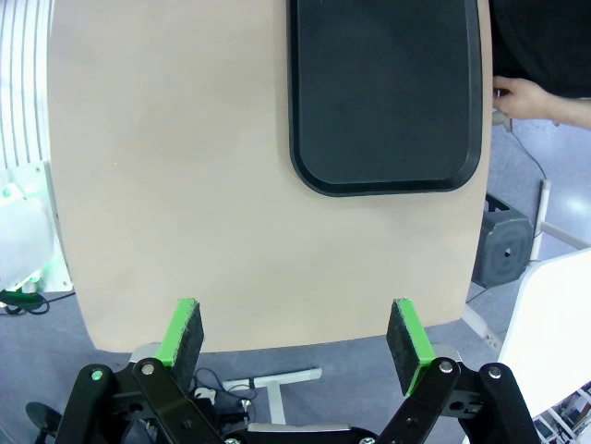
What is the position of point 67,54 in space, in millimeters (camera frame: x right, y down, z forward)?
(-281, -216, 297)

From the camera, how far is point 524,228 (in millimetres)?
1060

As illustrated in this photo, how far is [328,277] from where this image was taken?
446 millimetres

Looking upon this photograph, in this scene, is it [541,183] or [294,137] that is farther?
[541,183]

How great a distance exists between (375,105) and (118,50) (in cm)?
31.7

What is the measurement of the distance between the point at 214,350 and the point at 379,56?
455 millimetres

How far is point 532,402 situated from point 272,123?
1.02m

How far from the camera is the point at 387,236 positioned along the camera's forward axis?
441mm

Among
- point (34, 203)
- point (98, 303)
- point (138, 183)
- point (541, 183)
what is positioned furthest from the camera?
point (541, 183)

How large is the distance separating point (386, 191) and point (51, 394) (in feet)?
7.24

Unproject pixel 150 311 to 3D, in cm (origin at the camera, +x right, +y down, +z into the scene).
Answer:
(-20.3, 11.1, 42.1)

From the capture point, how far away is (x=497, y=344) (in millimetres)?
739

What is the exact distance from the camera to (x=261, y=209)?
402mm

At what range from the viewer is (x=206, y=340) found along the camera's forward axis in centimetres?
45.0

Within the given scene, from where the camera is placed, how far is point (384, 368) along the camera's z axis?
171.0 cm

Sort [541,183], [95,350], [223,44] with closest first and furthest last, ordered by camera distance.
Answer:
[223,44] → [95,350] → [541,183]

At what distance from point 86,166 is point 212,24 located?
227 mm

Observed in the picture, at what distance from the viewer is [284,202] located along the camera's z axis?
0.40 metres

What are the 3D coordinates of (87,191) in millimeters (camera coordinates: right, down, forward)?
(-262, -48, 358)

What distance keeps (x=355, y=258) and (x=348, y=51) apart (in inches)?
10.45

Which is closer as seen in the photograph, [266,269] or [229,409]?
[266,269]

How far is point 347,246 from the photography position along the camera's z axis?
1.430ft

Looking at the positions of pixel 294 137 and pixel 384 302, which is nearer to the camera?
pixel 294 137
